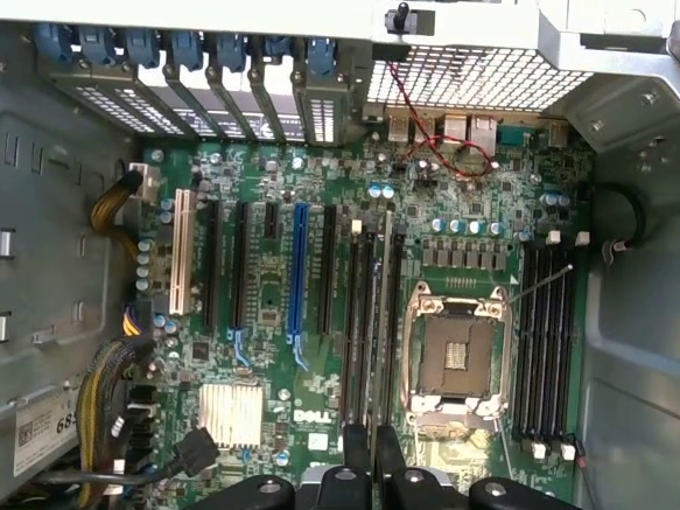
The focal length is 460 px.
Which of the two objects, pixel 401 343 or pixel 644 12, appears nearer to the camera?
pixel 644 12

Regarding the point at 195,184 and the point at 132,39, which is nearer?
the point at 132,39

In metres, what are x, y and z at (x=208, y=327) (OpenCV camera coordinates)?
(-0.095, 0.052, 0.327)

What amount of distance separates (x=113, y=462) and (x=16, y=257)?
0.133 meters

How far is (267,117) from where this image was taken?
27.0 cm

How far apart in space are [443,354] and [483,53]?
7.85 inches

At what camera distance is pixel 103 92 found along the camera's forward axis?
0.778ft

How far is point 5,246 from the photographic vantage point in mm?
202

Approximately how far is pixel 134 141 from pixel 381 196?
17.9 centimetres

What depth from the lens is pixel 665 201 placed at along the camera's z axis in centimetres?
25.9

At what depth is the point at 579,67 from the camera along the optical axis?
0.196 metres

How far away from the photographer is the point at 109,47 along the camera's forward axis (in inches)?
8.18

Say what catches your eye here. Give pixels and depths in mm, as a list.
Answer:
- white sticker (44, 433): 242 mm
- motherboard (275, 307): 329 mm

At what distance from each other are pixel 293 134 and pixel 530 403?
0.252 m

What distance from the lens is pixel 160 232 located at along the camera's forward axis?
32.4cm

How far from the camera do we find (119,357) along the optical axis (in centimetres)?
24.9

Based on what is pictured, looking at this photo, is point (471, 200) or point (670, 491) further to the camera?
point (471, 200)

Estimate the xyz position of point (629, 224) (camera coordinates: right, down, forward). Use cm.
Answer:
(18.3, -1.9, 29.2)
